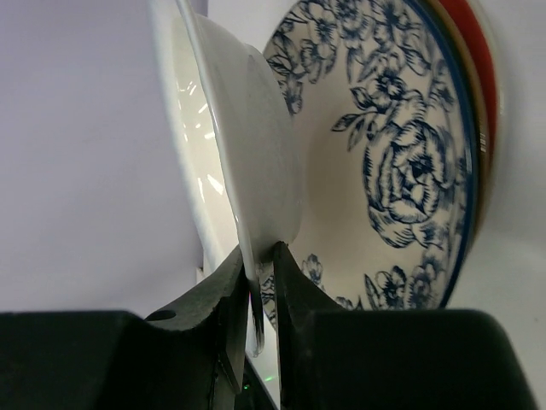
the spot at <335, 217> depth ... 7.9 inches
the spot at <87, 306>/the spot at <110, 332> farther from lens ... the spot at <87, 306>
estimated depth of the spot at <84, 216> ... 21.7 inches
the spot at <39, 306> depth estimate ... 22.7 inches
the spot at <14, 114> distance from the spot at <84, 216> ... 7.0 inches
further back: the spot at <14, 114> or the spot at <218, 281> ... the spot at <14, 114>
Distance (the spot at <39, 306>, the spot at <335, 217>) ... 23.8 inches
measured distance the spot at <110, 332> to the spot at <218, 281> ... 2.7 inches
